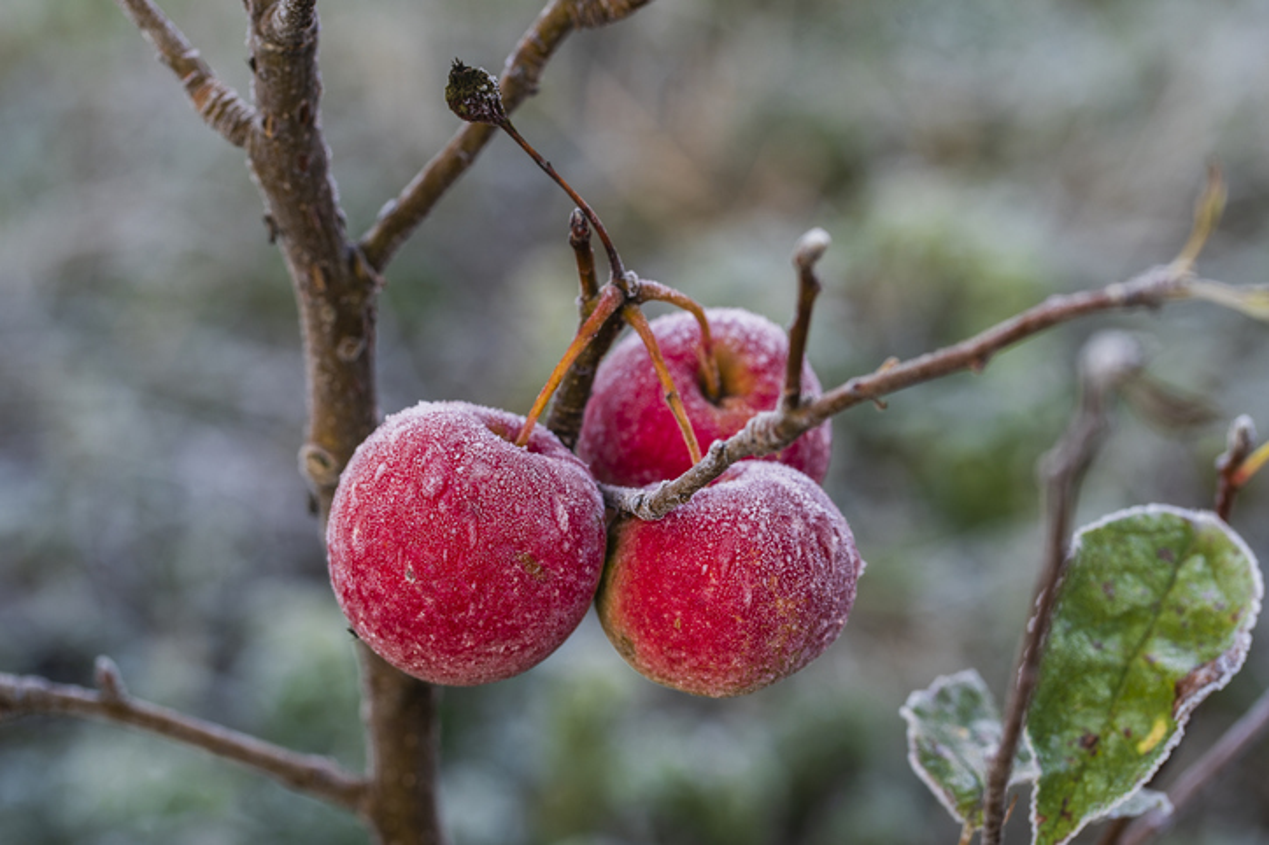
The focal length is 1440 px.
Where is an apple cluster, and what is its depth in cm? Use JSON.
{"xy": [554, 551], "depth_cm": 17.6}
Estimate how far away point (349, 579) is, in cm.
18.0
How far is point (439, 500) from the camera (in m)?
0.175
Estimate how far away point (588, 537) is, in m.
0.181
